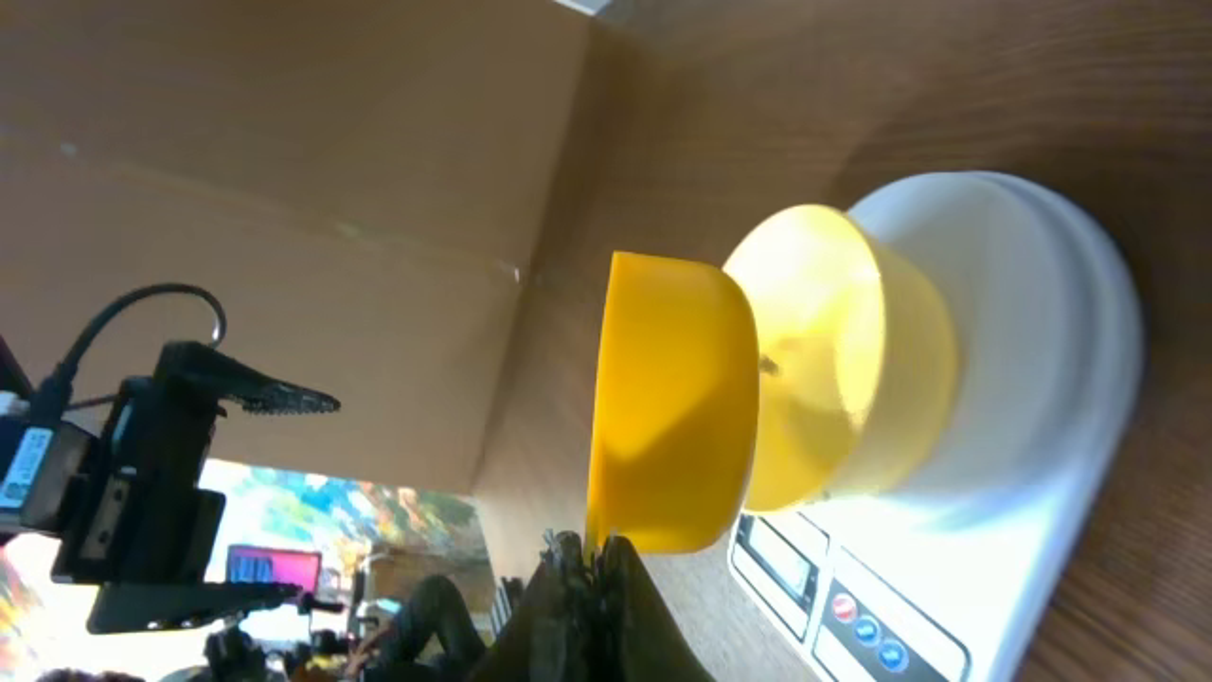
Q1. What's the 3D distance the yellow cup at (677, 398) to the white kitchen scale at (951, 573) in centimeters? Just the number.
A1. 16.9

